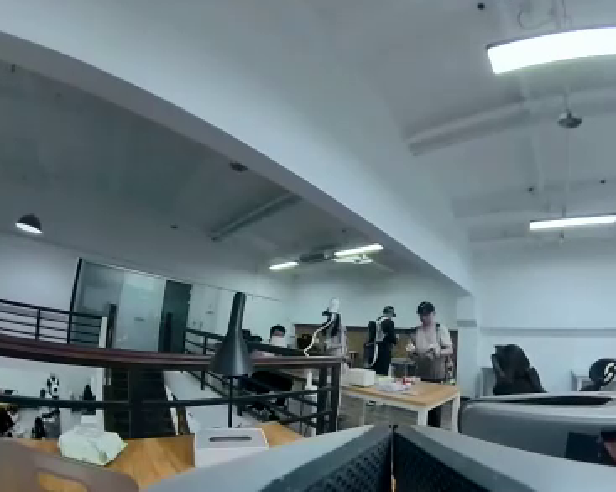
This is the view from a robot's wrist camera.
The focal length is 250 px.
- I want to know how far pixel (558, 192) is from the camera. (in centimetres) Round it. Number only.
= 255
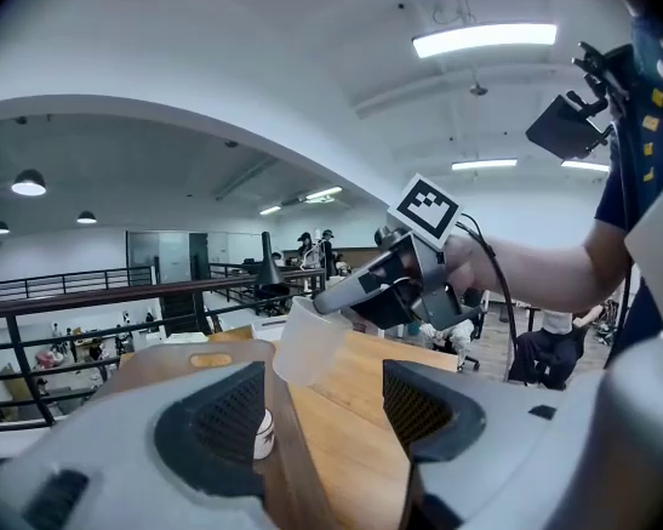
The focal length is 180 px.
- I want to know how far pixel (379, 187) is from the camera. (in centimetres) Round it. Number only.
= 308
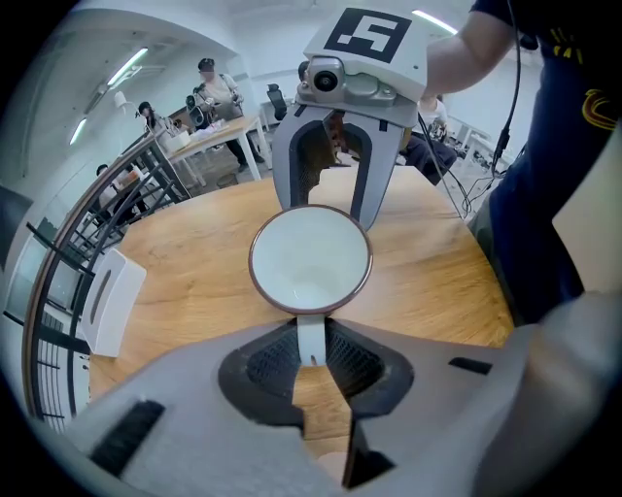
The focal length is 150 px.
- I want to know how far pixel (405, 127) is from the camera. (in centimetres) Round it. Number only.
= 8
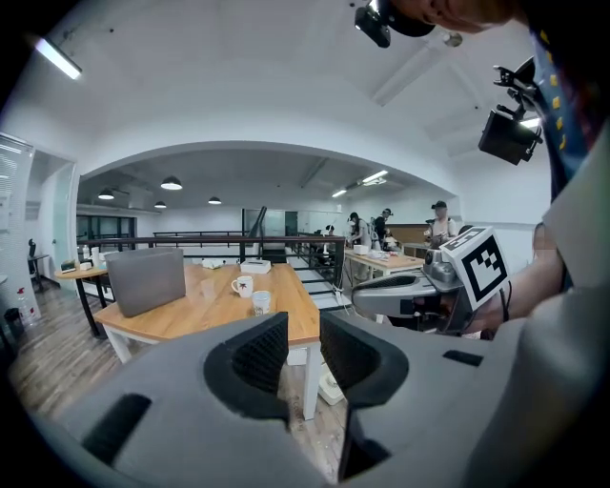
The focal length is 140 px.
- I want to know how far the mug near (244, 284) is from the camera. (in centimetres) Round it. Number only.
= 63
